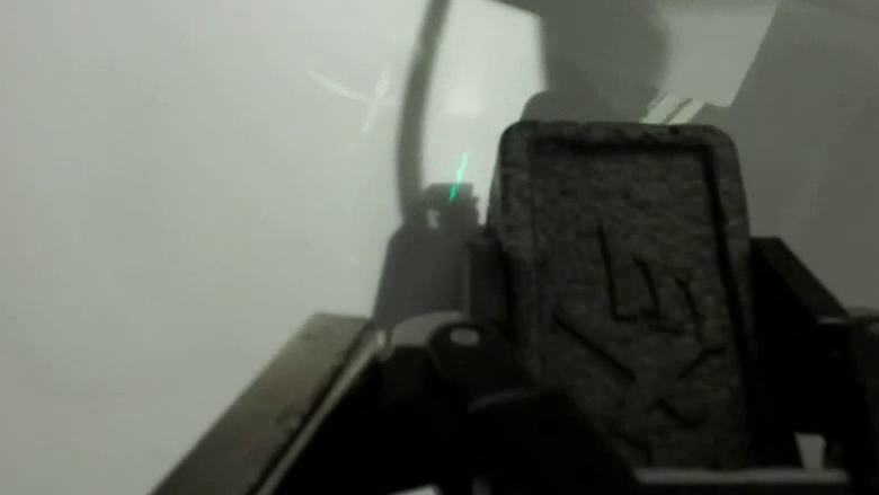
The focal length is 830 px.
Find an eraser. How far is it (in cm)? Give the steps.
Position in the image: (632, 217)
Endpoints: (508, 296), (748, 293)
Apparent span = sqrt((748 - 508)**2 + (296 - 293)**2) = 240 px
Actual span ~ 4.3 cm
Depth = focal length * actual span / apparent span = 830 * 4.3 / 240 = 14.9 cm
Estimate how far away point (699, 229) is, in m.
0.152
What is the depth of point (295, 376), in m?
0.110
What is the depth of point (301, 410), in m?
0.102
